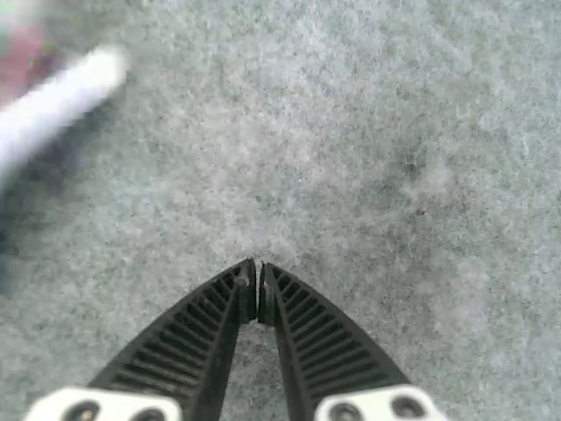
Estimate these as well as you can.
Say the depth of the white pen at <53, 109>. Tell me briefly.
Answer: Depth: 12.6 centimetres.
Next, the distance between the white pen at <53, 109> and the spot at <100, 82>. Tell me briefly.
Answer: About 1.7 centimetres.
Need depth of the spot at <369, 360> from the camera. Tell me briefly.
Answer: Somewhere near 8.6 centimetres.
i need the depth for the spot at <444, 364>
Answer in a sentence.
Answer: It's roughly 15.6 centimetres from the lens.
How far does the spot at <193, 312> lie from the point of view of this shot? Answer in a sentence.
Answer: The camera is 10.3 centimetres from the spot at <193, 312>.
depth from camera for the spot at <118, 260>
Tell me briefly.
Answer: Close to 12.8 centimetres.
Q: distance between the spot at <118, 260> and the spot at <433, 311>? Tell me briefly.
Answer: Around 11.8 centimetres, point to point.
Where along the depth axis is the spot at <100, 82>, counting from the camera? Tell me briefly.
Answer: Depth: 13.1 centimetres.
